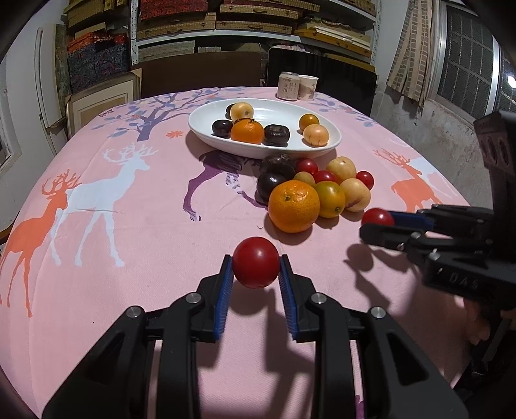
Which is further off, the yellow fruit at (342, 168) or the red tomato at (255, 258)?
The yellow fruit
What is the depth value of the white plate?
0.389 metres
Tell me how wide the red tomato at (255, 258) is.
0.027 metres
